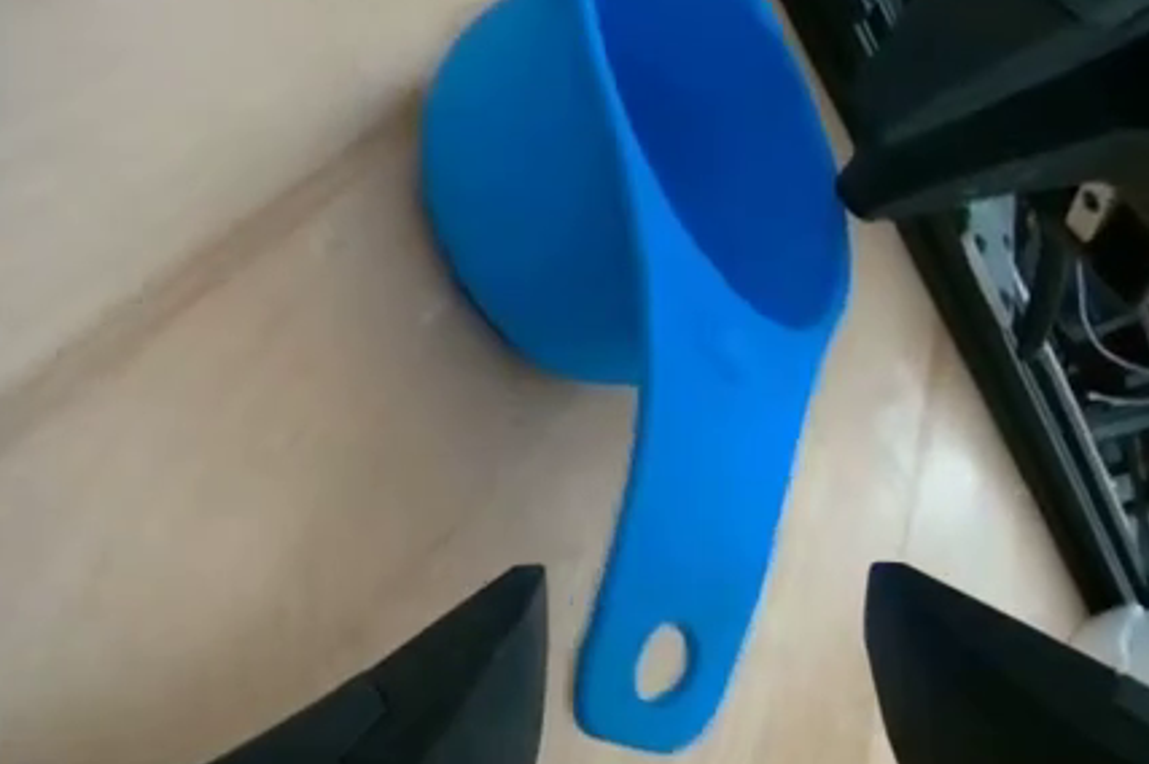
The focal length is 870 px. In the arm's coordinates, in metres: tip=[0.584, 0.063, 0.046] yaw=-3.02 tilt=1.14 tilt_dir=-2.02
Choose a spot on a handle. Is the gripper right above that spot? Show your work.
Handle: pixel (719, 394)
Where the gripper would land: (703, 597)
Offset right in the picture ≈ -0.005 m
Offset up in the picture ≈ 0.025 m
Picture right, in the arm's axes = (cos(yaw), sin(yaw)) = (cos(-3.02), sin(-3.02)) = (-0.993, -0.121)
Picture up, in the arm's axes = (-sin(yaw), cos(yaw)) = (0.121, -0.993)
Move = offset right × picture right + offset up × picture up = -0.005 × (-0.993, -0.121) + 0.025 × (0.121, -0.993) = (0.008, -0.024) m
Goal = tip + move = (0.584, 0.063) + (0.008, -0.024) = (0.592, 0.039) m
Distance to move = √(0.008² + (-0.024)²) = 0.025 m
Lined up (within 0.02 m)? 0.025 ≥ 0.02, so no
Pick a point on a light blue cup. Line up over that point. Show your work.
Light blue cup: pixel (636, 213)
Where the gripper would land: (703, 597)
Offset right in the picture ≈ -0.024 m
Offset up in the picture ≈ 0.041 m
Picture right, in the arm's axes = (cos(yaw), sin(yaw)) = (cos(-3.02), sin(-3.02)) = (-0.993, -0.121)
Picture up, in the arm's axes = (-sin(yaw), cos(yaw)) = (0.121, -0.993)
Move = offset right × picture right + offset up × picture up = -0.024 × (-0.993, -0.121) + 0.041 × (0.121, -0.993) = (0.029, -0.038) m
Goal = tip + move = (0.584, 0.063) + (0.029, -0.038) = (0.613, 0.025) m
Distance to move = √(0.029² + (-0.038)²) = 0.048 m
Lined up already (within 0.02 m)? 0.048 ≥ 0.02, so no
